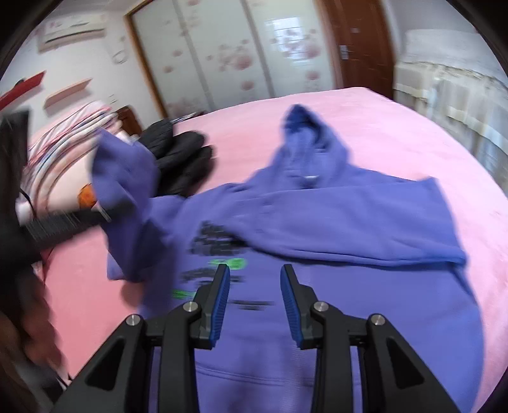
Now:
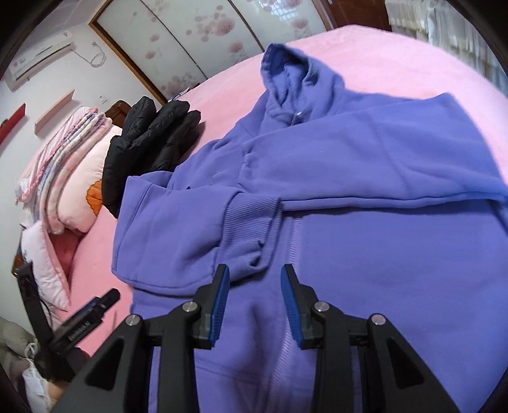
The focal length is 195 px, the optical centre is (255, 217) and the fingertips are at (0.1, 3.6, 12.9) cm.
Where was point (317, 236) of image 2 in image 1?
[319, 281]
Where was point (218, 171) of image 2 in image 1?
[236, 214]
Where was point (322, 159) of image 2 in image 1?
[327, 223]
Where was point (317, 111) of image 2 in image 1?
[325, 179]
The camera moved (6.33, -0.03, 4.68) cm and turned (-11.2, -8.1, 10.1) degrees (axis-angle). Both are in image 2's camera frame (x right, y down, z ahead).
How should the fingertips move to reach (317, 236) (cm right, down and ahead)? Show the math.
Same point in image 1: (319, 281)
Lens distortion: too large to triangulate
Estimated depth ≈ 15.9 cm
Right of the camera ≈ 5.3 cm
Down from the camera ≈ 1.6 cm
Offset = (right, down, depth) - fingertips = (5.3, 1.6, 15.9) - (0.1, 3.6, 12.9) = (5.2, -2.0, 3.0) cm
Would closing now pinch that exact spot? no
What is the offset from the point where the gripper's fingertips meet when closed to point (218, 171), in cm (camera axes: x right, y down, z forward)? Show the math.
Same point in image 1: (236, 214)
Lens distortion: small
With the camera's turn undone = (236, 214) rotated by (11.2, 8.1, -10.1) degrees = (260, 177)
Disparity in x = 260 - 218 = 42 px
Pixels from centre = 260 - 255 = 5 px
Depth = (focal length * move right - pixels from centre * move ahead) / disparity = (195 * 6.33 - 5 * 4.68) / 42 = (1234.35 - 23.4) / 42 = 1210.95 / 42 = 28.8 cm
Right of the camera ≈ -5.6 cm
Down from the camera ≈ -7.0 cm
Offset = (right, down, depth) - fingertips = (-5.6, -7.0, 28.8) - (0.1, 3.6, 12.9) = (-5.7, -10.6, 15.9) cm
Would closing now pinch that exact spot? no
